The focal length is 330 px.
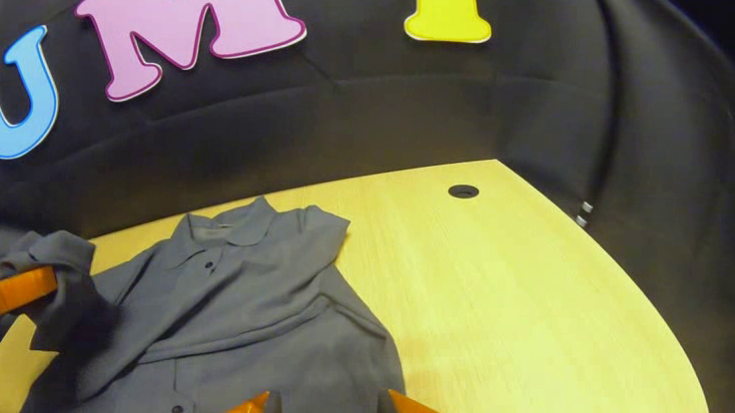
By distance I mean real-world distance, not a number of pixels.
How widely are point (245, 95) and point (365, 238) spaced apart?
351mm

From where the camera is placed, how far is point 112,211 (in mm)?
588

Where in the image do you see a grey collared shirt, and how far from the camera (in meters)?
(243, 314), 0.316 meters

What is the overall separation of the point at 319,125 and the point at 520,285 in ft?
1.502

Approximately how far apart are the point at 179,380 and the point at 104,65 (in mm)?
595

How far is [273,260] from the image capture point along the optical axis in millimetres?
421

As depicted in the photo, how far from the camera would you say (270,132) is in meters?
0.574

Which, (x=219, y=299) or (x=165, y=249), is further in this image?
(x=165, y=249)

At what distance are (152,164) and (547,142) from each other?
0.865m

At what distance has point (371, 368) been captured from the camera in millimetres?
262

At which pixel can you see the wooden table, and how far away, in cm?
(532,314), 31.1 cm

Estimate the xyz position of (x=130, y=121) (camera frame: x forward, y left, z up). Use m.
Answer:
(0.467, 0.428, 0.209)

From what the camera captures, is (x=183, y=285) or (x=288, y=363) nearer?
(x=288, y=363)

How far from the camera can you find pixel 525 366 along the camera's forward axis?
25.0 cm

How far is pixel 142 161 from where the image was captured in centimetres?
53.1

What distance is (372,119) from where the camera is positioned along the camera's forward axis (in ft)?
1.981

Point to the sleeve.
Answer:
(66, 292)

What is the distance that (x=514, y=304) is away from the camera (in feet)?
1.078

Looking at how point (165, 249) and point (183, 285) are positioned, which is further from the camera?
point (165, 249)

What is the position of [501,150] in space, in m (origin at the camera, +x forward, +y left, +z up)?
(0.708, -0.317, 0.161)
